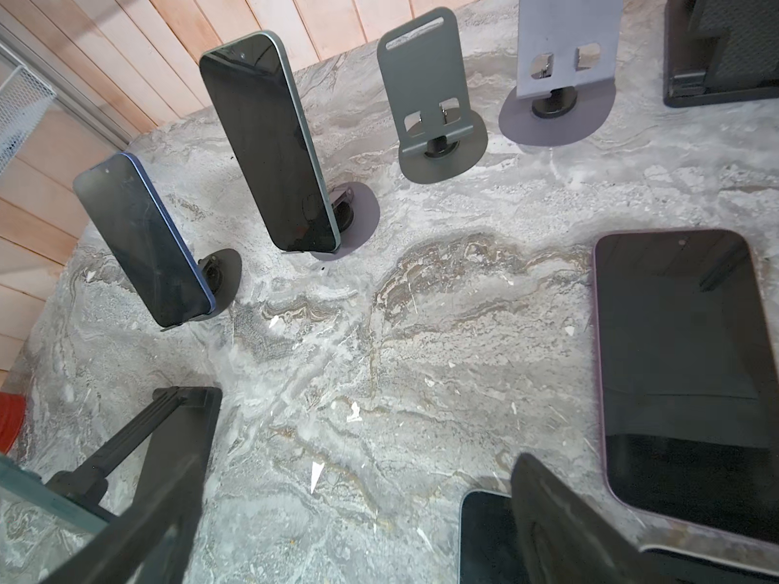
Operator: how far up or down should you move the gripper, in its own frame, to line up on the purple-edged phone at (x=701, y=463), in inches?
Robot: down by 2.2
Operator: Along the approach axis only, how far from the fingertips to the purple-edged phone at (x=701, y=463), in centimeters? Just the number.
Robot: 4.7
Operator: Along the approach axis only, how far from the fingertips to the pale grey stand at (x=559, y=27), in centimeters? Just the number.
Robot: 21.0
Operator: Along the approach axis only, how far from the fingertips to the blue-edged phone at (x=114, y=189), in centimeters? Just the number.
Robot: 22.6
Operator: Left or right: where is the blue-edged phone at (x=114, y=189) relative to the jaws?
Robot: left
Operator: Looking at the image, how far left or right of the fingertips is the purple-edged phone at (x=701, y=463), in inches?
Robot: right by 6.7
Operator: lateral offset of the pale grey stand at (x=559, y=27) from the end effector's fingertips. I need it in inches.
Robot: right by 5.3
